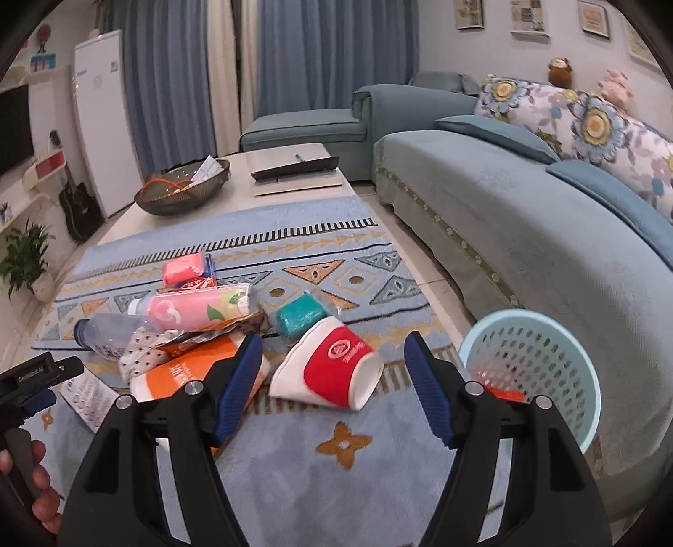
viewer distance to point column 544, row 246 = 422 mm
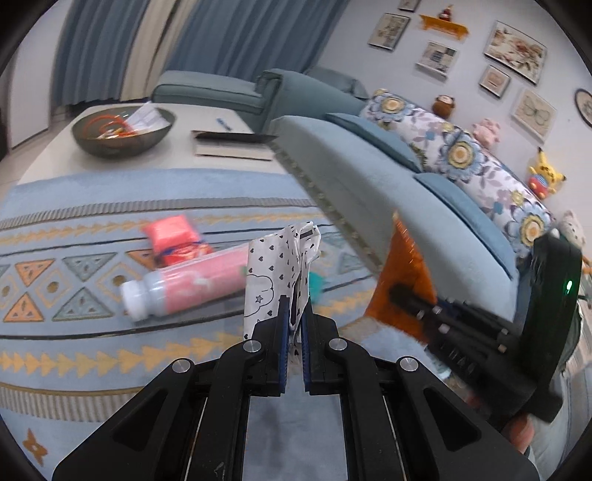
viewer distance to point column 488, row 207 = 815 mm
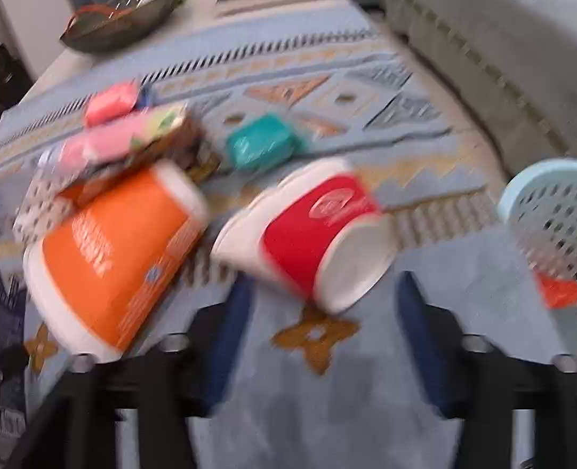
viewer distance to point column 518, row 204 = 271 mm
